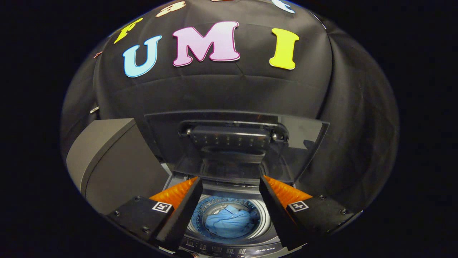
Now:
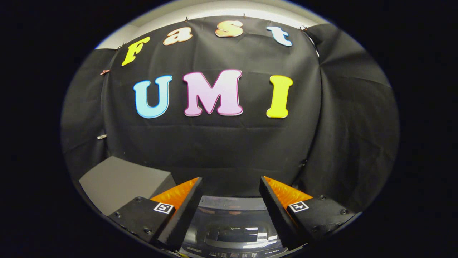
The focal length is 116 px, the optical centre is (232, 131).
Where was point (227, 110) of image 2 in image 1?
[222, 56]
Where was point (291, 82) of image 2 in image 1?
[297, 37]
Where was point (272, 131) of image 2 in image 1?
[276, 83]
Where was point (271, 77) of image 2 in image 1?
[273, 29]
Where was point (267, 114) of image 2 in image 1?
[270, 63]
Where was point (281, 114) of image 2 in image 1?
[287, 65]
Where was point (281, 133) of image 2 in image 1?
[287, 86]
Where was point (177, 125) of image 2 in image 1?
[165, 78]
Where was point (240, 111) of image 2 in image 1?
[237, 57]
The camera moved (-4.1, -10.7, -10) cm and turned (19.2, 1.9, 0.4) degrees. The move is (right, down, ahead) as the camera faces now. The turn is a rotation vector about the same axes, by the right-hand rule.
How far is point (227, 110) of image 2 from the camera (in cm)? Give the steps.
In image 1: (222, 56)
Lens distortion: too large to triangulate
Depth by eye: about 66.2 cm
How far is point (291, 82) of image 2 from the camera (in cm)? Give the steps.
In image 1: (297, 37)
Lens distortion: too large to triangulate
Depth by eye: about 62.5 cm
